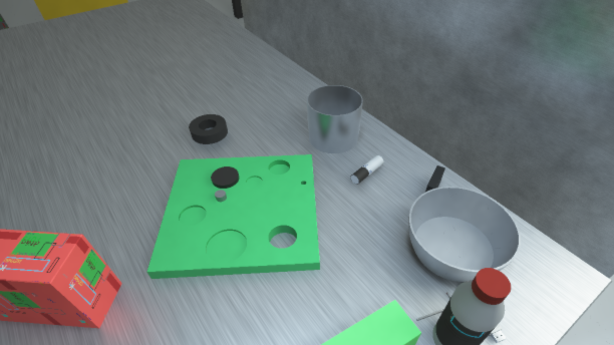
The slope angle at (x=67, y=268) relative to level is 89°.
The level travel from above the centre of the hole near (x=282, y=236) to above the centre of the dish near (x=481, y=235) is 23.4 centimeters.
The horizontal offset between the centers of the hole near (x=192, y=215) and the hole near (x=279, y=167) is 15.3 centimeters.
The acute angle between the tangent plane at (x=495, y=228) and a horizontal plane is 70°.
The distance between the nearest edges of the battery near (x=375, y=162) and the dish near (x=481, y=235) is 10.5 centimeters.
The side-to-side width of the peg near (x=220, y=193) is 1.6 centimeters.
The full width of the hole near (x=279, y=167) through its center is 3.5 centimeters.
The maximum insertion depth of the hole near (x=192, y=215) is 0.4 centimeters.
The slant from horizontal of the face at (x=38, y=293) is 90°.
